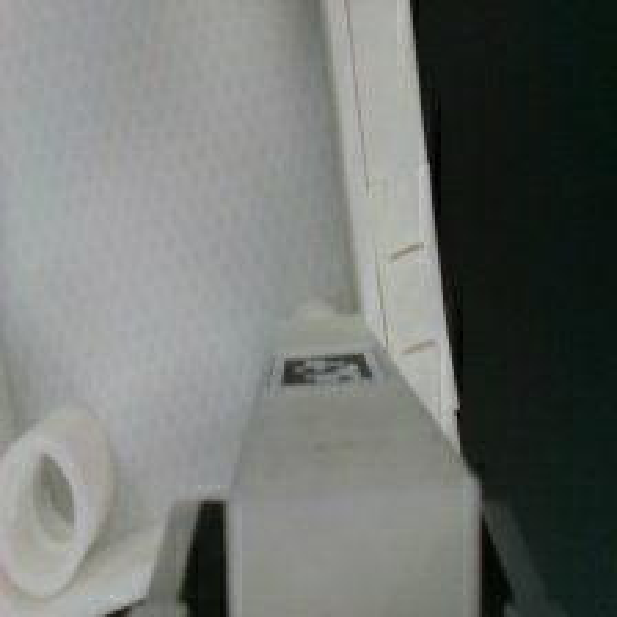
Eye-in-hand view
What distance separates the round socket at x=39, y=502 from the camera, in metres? It's about 0.171 m away.
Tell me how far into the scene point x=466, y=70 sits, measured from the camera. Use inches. It's about 6.6 in away.
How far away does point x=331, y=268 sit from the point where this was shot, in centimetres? Looks like 17.2 cm.
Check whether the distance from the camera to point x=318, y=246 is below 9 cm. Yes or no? No.
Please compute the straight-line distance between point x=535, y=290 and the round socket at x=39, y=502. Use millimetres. Best guess: 201 mm.
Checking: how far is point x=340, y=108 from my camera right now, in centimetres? 14.4 cm, roughly.
